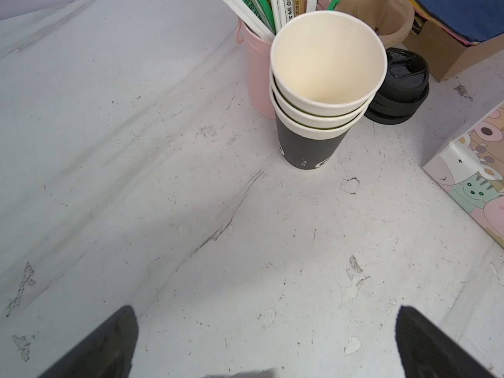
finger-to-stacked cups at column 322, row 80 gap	8.5 in
